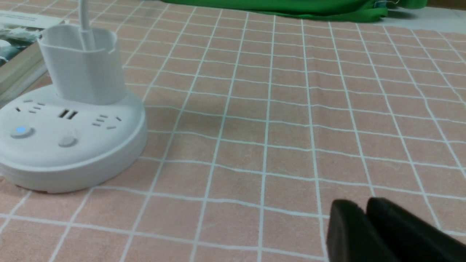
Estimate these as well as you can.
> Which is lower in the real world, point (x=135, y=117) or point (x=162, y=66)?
Point (x=162, y=66)
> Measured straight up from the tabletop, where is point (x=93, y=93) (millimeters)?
Approx. 41 millimeters
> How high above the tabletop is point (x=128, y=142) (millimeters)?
Approx. 23 millimeters
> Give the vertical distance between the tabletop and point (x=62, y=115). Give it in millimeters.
Approx. 28 millimeters
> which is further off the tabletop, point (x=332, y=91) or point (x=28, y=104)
Point (x=28, y=104)
